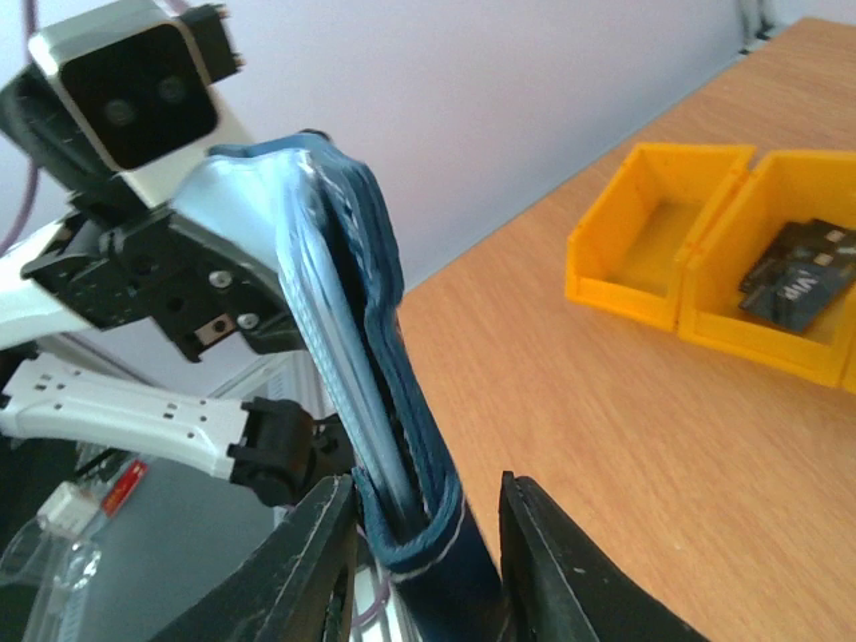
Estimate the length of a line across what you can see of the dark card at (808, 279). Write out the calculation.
Actual size ≈ 5.5 cm
Edges: (784, 258), (832, 300)
Size in the image = √((832 − 784)² + (300 − 258)²) = 64 px
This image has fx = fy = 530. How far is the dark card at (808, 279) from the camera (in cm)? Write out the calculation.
Depth = focal length × actual size / size in the image = 530 × 5.5 / 64 = 45.5 cm
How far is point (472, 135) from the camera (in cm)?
70.7
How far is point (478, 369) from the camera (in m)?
0.593
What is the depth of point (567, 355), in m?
0.539
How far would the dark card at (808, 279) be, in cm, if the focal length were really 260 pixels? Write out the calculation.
Depth = focal length × actual size / size in the image = 260 × 5.5 / 64 = 22.3 cm
